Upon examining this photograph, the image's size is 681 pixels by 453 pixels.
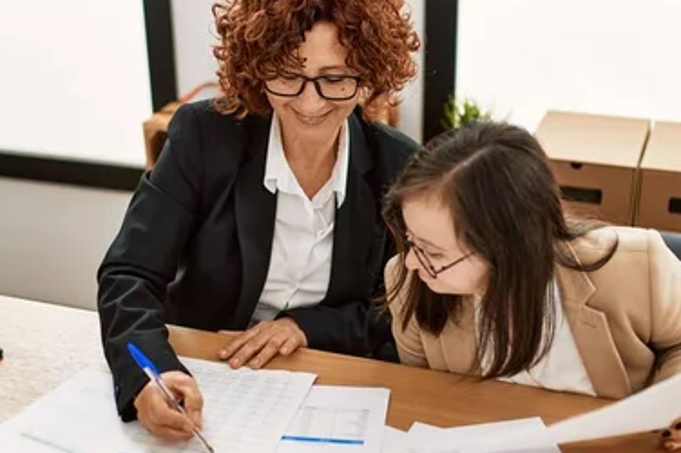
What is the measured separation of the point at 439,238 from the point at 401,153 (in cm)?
54

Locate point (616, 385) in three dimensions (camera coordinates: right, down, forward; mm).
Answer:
(398, 228, 1333)

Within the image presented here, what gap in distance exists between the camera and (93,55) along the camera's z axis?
3.00 metres

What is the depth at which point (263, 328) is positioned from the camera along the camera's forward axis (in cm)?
146

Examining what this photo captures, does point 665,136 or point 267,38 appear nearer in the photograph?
point 267,38

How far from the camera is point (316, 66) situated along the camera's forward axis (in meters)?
1.51

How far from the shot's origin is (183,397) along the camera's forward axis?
125 centimetres

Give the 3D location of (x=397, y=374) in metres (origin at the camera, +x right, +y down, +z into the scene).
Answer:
(0.08, 0.22, 1.36)

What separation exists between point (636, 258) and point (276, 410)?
548 millimetres

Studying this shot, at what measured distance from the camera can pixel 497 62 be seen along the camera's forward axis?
8.54 ft

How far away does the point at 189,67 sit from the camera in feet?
9.28

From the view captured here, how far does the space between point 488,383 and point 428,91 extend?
56.7 inches

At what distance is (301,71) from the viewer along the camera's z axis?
1.50 meters

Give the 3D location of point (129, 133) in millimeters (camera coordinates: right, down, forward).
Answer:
(-678, -299, 3066)

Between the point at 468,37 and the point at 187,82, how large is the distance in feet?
2.79

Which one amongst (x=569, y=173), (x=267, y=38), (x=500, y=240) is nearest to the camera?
(x=500, y=240)

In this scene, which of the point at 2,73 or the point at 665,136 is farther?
the point at 2,73

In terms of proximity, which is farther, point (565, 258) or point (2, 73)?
point (2, 73)

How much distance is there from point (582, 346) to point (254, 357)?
0.49 m

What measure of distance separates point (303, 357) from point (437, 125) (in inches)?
54.0

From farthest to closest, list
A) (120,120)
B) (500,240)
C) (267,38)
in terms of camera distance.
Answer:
(120,120)
(267,38)
(500,240)

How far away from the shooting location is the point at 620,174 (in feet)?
6.98

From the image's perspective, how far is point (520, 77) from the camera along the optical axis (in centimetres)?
260
